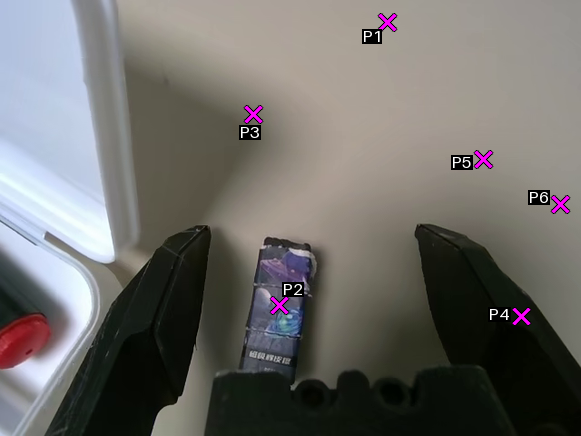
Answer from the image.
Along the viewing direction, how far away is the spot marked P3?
13.2 centimeters.
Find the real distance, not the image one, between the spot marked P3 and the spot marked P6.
10.7 centimeters.
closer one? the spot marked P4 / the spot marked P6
The spot marked P4.
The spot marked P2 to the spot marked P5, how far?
8.4 centimeters.
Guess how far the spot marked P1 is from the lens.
13.8 centimeters.
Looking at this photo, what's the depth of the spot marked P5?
12.0 centimeters.
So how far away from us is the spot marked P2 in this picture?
10.7 centimeters.
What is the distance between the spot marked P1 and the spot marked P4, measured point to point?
11.6 centimeters.
